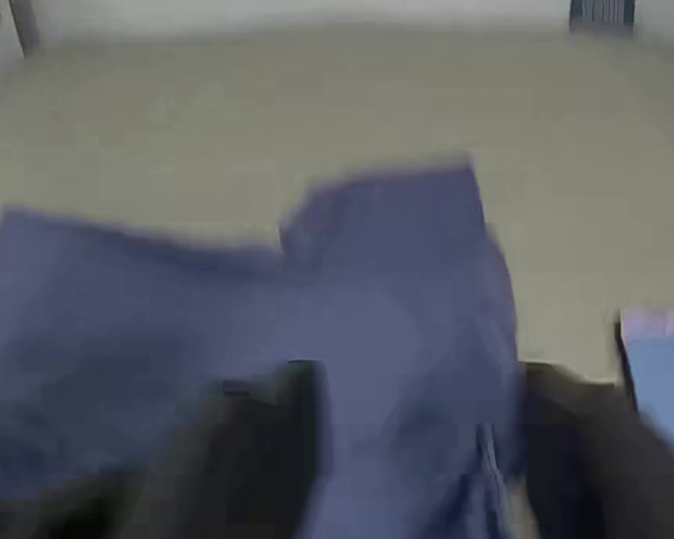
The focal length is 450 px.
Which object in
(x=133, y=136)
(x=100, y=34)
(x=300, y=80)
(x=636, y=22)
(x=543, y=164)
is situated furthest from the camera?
(x=100, y=34)

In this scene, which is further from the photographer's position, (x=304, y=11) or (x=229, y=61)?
(x=304, y=11)

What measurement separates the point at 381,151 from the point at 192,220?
237 mm

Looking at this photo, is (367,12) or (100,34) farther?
(100,34)

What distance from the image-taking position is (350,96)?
2.130 ft

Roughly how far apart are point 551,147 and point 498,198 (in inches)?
5.02

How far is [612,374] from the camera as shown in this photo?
290mm

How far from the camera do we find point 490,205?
0.43m

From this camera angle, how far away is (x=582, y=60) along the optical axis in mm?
667

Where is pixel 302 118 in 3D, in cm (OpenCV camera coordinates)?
(-5.4, -21.4, 61.6)

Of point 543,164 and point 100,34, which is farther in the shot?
point 100,34

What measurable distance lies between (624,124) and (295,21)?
918 millimetres

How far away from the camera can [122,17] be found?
3.913ft

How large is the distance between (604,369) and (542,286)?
0.09 metres

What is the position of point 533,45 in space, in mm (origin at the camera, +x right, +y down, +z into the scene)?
(382, -438, 739)

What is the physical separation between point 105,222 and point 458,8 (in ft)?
3.12

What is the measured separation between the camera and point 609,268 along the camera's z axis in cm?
35.2

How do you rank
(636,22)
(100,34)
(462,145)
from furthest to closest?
(100,34) → (636,22) → (462,145)

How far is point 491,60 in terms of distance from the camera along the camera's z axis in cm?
70.3

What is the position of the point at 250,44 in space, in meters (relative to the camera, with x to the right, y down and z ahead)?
(-0.213, -0.496, 0.920)

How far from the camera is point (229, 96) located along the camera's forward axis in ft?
2.31

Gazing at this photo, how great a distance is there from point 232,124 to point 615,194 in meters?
0.52

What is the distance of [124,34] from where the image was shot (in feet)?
4.05
